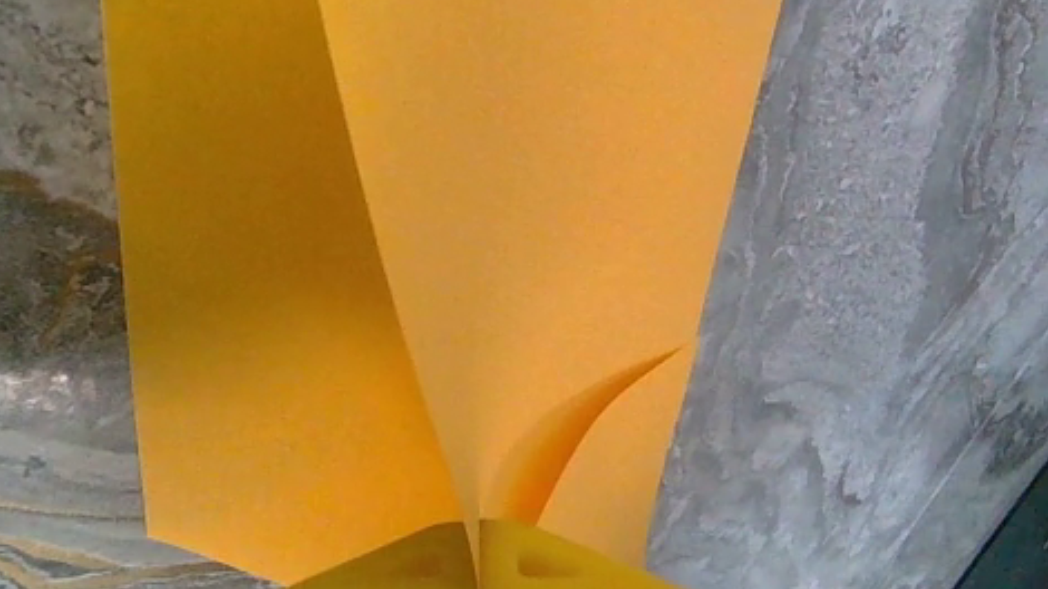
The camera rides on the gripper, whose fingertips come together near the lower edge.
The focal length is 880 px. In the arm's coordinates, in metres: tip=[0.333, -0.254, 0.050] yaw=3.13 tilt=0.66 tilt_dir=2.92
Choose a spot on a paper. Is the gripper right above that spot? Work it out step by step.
Paper: at (473, 41)
Where the gripper would land: (341, 422)
Gap right in the picture ≈ 0.022 m
Gap up in the picture ≈ 0.045 m
Picture right, in the arm's axes = (cos(yaw), sin(yaw)) = (cos(3.13), sin(3.13)) = (-1.000, 0.012)
Picture up, in the arm's axes = (-sin(yaw), cos(yaw)) = (-0.012, -1.000)
Move = gap right * picture right + gap up * picture up = 0.022 * (-1.000, 0.012) + 0.045 * (-0.012, -1.000) = (-0.023, -0.045) m
Target = tip + move = (0.333, -0.254) + (-0.023, -0.045) = (0.310, -0.299) m
Distance to move = sqrt((-0.023)^2 + (-0.045)^2) = 0.051 m
Lined up (within 0.02 m)? 0.051 >= 0.02, so no
